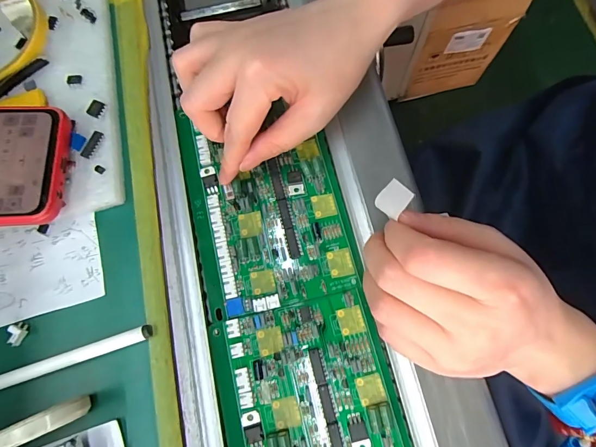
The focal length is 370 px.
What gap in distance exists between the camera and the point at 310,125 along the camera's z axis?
219 mm

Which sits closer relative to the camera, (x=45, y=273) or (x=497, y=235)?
(x=497, y=235)

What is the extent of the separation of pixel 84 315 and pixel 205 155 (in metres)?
0.125

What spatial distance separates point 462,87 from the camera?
1126 millimetres

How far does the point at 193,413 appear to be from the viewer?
20.4cm

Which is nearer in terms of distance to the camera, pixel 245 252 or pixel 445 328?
pixel 445 328

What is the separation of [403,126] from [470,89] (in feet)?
0.723

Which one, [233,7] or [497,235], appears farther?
[233,7]

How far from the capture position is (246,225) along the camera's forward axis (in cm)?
24.6

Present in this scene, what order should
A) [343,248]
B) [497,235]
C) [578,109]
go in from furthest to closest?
[578,109], [343,248], [497,235]

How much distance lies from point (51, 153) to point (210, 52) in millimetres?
118

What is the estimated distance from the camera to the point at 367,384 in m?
0.215

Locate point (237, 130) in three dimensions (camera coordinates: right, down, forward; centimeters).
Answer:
(-3.5, -5.3, 21.3)

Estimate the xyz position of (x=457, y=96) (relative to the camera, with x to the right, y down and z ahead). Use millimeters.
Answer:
(496, -396, 1159)

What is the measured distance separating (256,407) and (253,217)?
0.115 metres

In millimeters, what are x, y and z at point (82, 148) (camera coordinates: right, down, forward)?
(-139, -48, 239)

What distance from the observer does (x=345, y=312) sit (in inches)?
8.95

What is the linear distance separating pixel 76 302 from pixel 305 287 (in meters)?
0.139

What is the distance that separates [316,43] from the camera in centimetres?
19.7

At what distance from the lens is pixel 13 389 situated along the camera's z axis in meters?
0.210

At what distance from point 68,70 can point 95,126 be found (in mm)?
54

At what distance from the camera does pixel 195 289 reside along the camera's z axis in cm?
22.8

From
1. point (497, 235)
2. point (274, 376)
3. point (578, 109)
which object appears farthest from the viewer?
point (578, 109)
